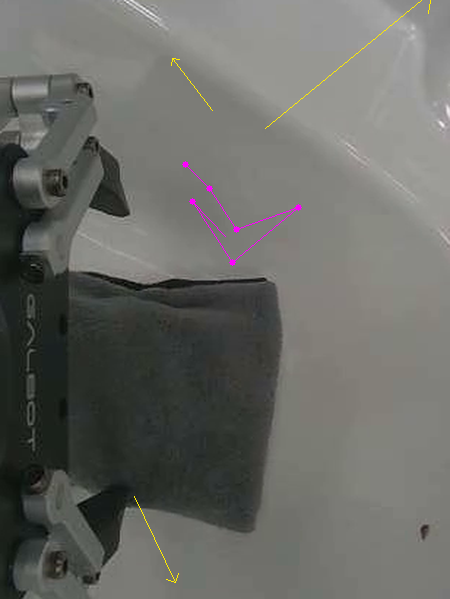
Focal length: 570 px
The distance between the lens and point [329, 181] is 0.241 m.
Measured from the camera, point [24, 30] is 0.249 m away.
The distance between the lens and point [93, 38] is 0.243 m.
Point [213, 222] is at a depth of 0.268 m.
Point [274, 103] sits 0.236 m from the camera.
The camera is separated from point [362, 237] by 0.236 m.
